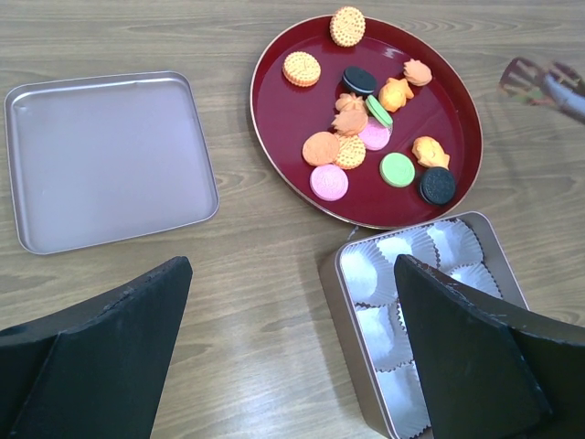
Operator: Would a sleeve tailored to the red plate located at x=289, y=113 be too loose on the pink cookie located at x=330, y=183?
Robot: Yes.
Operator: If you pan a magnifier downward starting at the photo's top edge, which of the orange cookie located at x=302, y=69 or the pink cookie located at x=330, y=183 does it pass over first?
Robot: The orange cookie.
